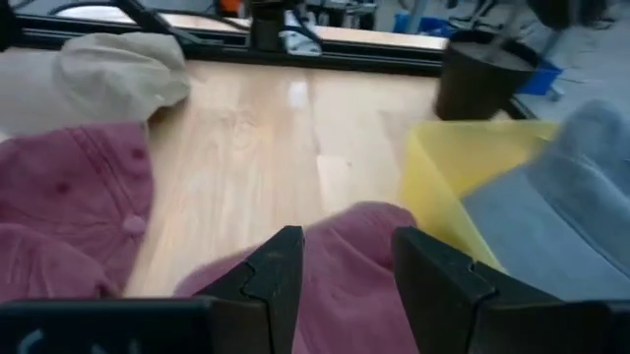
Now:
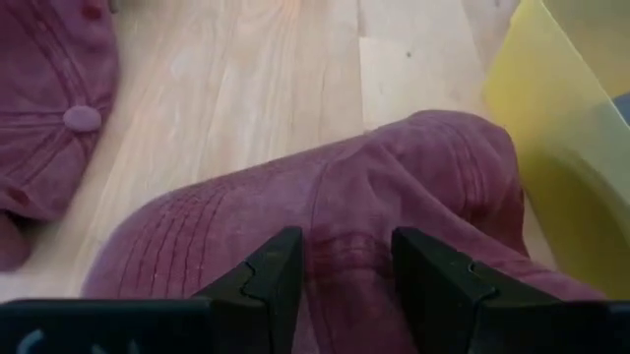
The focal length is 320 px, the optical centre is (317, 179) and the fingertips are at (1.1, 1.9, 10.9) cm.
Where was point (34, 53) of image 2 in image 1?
[98, 184]
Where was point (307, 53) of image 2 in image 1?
[281, 169]
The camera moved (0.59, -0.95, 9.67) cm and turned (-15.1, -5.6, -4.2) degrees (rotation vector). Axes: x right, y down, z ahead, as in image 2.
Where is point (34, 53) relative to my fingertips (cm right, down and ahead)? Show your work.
Match in image 1: (98, 184)
Lens distortion: small
Without the rotation = (98, 184) rotated by (15.1, 5.6, 4.2) degrees = (138, 85)
Parallax in x = 138 - 34 = 104 px
Pixels from centre = 138 - 317 = -179 px
Depth = (focal length * move right - pixels from centre * move ahead) / parallax = (320 * 0.59 - (-179) * 9.67) / 104 = (188.8 - (-1730.93)) / 104 = 1919.73 / 104 = 18.5 cm
Right of the camera ~ -16.5 cm
Down from the camera ~ -7.4 cm
From the fingertips = (right, down, depth) - fingertips = (-16.5, -7.4, 18.5) - (1.1, 1.9, 10.9) = (-17.6, -9.3, 7.6) cm
Would closing now pinch that exact spot? no
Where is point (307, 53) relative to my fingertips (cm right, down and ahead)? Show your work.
Match in image 1: (281, 169)
Lens distortion: small
Without the rotation = (281, 169) rotated by (15.1, 5.6, 4.2) degrees = (316, 81)
Parallax in y = 81 - 53 = 28 px
Pixels from centre = 81 - 179 = -98 px
Depth = (focal length * move down - pixels from centre * move ahead) / parallax = (320 * (-0.95) - (-98) * 9.67) / 28 = (-304 - (-947.66)) / 28 = 643.66 / 28 = 23.0 cm
Right of the camera = (x - centre x) * depth / focal length = (307 - 317) * 23.0 / 320 = -0.7 cm
Down from the camera = (y - centre y) * depth / focal length = (53 - 179) * 23.0 / 320 = -9.1 cm
From the fingertips = (right, down, depth) - fingertips = (-0.7, -9.1, 23.0) - (1.1, 1.9, 10.9) = (-1.8, -11.0, 12.1) cm
Would closing now pinch that exact spot? no
